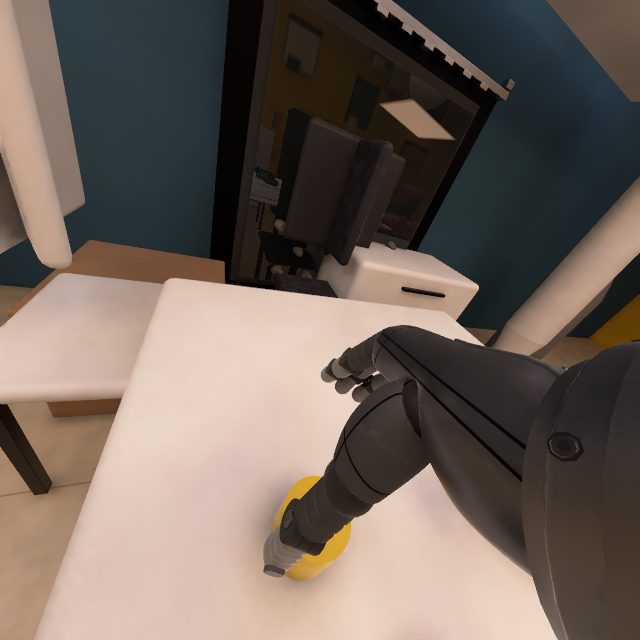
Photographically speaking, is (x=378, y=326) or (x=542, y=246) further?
(x=542, y=246)

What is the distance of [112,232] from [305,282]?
3.529 ft

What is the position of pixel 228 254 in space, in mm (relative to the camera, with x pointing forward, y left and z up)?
(1335, 499, 357)

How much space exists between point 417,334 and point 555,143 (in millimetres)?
2727

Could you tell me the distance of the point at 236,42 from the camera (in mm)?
891

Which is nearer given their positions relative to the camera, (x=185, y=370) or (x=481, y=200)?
(x=185, y=370)

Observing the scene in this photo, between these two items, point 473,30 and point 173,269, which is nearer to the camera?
point 173,269

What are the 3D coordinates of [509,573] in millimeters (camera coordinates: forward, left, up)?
(297, -230, -307)

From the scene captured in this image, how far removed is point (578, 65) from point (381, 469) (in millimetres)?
2691

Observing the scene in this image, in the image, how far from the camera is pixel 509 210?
2041 mm

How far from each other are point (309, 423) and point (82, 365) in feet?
1.84

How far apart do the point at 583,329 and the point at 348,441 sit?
577.1 centimetres

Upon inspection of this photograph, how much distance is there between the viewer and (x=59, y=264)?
19.75 inches

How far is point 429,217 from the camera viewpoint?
5.162ft

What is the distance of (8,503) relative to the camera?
0.70m

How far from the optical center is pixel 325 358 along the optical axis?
51.7cm

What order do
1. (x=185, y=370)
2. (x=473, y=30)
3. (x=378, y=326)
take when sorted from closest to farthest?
(x=185, y=370), (x=378, y=326), (x=473, y=30)

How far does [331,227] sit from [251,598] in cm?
119.8

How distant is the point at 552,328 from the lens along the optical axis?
1774mm

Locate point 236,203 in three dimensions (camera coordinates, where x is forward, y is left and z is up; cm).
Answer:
(120.0, 40.9, 57.1)

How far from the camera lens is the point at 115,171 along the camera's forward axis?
3.864 ft

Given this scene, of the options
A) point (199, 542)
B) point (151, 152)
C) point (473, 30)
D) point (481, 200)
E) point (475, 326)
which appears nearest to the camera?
point (199, 542)

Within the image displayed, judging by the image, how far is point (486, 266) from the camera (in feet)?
7.78
